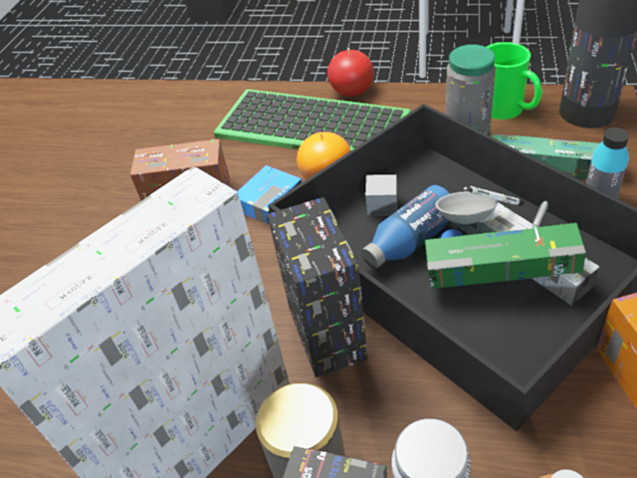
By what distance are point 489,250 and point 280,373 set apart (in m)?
0.280

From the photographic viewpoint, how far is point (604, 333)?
683 mm

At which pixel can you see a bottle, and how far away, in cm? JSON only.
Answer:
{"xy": [609, 162], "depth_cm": 80.8}

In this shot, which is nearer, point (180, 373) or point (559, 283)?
point (180, 373)

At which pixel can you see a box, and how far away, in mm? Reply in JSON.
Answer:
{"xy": [140, 339], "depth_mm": 503}

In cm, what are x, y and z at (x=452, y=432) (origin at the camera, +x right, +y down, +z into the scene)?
(11.3, 16.4, 53.7)

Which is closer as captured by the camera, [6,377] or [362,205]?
[6,377]

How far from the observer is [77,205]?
995 mm

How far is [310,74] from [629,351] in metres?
2.404

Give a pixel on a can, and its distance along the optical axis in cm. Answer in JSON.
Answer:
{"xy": [298, 423], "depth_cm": 57.3}

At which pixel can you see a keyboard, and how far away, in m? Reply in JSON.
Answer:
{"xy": [302, 119], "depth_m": 1.060}

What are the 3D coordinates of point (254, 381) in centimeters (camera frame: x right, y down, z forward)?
(-6.4, 14.4, 65.4)

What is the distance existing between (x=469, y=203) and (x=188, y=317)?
0.440 meters

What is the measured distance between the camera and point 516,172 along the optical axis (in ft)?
2.870

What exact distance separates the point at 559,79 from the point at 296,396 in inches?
95.50

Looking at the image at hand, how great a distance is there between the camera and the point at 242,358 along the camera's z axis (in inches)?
24.39

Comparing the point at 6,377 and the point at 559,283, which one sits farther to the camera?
the point at 559,283

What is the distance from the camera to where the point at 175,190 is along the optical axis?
1.708 feet

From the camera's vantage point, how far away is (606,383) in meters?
0.681

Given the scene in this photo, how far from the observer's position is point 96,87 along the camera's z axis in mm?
1235

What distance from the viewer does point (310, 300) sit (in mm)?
637
